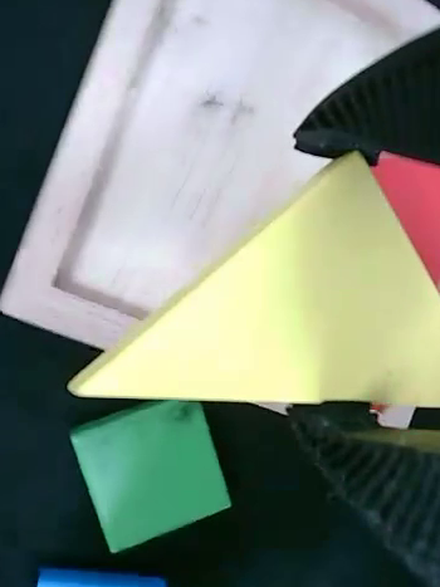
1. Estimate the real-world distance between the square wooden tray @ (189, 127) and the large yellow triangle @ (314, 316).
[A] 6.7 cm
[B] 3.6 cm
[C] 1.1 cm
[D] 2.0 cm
A
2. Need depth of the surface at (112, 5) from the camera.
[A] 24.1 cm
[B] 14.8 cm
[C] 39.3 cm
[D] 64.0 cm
B
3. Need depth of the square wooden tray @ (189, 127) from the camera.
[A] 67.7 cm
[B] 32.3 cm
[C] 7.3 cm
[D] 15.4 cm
D
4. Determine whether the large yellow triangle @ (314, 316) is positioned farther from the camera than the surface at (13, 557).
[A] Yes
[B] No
B
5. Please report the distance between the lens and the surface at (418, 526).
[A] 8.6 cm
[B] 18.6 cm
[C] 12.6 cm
A
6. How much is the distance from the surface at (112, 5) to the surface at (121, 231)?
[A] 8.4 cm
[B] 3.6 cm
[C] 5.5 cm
C
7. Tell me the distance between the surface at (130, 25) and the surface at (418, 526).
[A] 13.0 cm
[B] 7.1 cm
A
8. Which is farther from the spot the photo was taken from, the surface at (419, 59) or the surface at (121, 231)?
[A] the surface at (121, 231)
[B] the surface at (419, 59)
A
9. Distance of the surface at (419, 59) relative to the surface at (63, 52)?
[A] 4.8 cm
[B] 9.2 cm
B
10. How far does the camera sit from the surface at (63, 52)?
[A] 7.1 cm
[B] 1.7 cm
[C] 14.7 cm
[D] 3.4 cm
C
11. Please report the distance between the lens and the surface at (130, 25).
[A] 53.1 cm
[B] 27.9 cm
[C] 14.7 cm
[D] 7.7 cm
C
